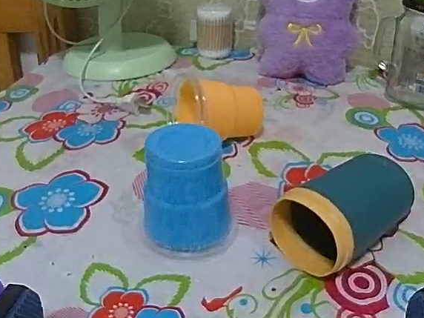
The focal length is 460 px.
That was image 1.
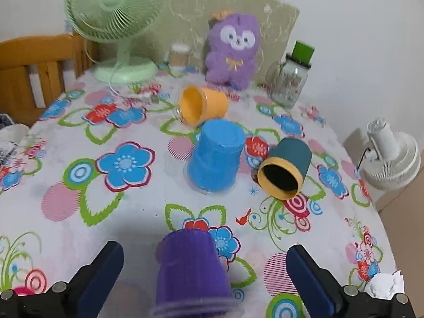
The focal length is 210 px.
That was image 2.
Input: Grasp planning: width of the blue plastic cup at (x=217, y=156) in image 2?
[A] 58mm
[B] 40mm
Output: A
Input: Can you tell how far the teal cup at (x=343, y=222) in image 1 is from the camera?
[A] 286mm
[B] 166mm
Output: A
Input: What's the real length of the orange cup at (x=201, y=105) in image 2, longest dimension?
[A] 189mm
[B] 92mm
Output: B
